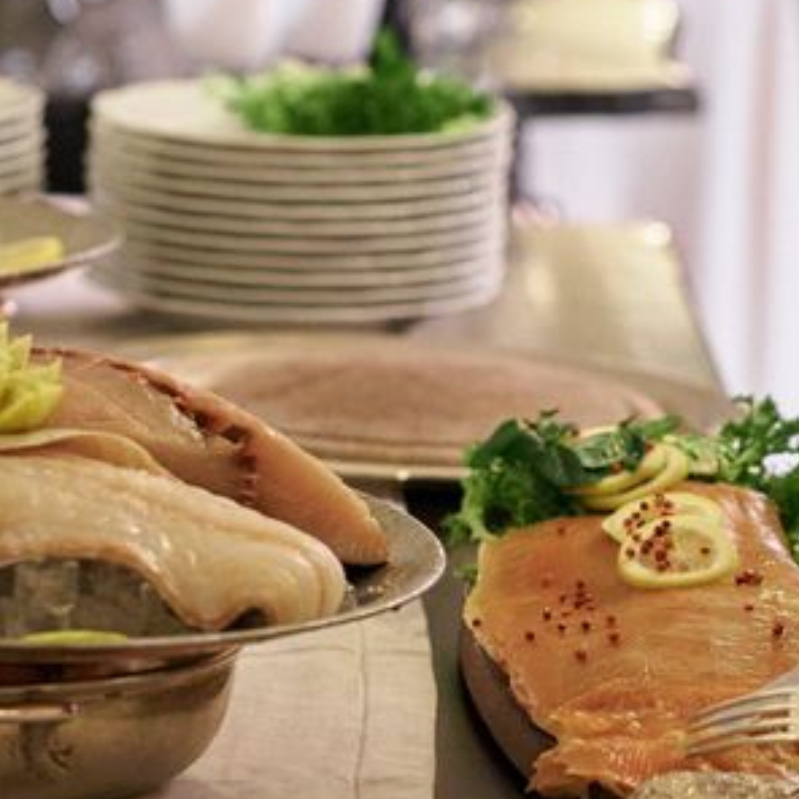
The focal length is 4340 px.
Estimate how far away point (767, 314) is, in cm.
406.4
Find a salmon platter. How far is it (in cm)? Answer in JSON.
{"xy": [659, 624], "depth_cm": 202.9}
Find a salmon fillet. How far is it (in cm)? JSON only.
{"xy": [646, 646], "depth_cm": 201.0}
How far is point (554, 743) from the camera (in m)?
1.97
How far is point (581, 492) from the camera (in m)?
2.19
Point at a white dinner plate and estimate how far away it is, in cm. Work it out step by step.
Pixel: (225, 128)
Edges: (90, 106), (511, 128)
Apparent size = √((511 - 90)² + (128 - 106)²) = 422 px
True size ≈ 29.2 cm
Distance = focal length × true size / apparent size = 4340 × 29.2 / 422 = 300.3 cm
